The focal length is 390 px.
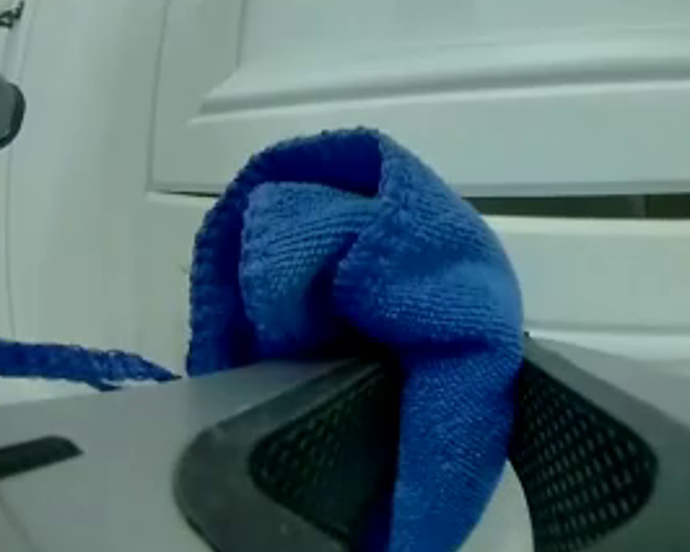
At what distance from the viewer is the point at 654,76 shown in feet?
0.245

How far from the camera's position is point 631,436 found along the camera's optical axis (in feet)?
0.182

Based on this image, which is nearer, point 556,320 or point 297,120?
point 556,320

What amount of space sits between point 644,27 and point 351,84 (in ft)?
0.321

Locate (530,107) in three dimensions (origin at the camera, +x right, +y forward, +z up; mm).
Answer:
(51, 94, 46)

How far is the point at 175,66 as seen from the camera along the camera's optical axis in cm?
16.8

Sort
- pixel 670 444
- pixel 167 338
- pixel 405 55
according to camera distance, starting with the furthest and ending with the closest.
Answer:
1. pixel 167 338
2. pixel 405 55
3. pixel 670 444

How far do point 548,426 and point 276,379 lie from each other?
0.196ft

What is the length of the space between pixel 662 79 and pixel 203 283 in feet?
0.461

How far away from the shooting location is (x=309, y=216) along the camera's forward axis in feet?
0.292

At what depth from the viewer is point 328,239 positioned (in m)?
0.087

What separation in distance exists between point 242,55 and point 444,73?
0.093 m

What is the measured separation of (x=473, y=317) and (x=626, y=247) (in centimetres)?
4.8

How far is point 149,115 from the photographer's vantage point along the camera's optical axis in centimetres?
18.3

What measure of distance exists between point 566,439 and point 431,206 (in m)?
0.058

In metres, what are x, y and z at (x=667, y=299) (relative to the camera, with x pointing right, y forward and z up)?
(0.084, 0.086, -0.012)

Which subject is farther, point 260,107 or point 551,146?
point 260,107

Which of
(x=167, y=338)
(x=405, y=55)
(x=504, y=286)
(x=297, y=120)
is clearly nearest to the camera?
(x=504, y=286)

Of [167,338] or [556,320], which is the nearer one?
[556,320]

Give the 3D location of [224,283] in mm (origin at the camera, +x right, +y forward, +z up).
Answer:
(-32, 111, -3)

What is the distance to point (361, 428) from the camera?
0.313 feet

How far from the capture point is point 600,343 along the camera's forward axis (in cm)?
9.8

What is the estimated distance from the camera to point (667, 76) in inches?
2.87
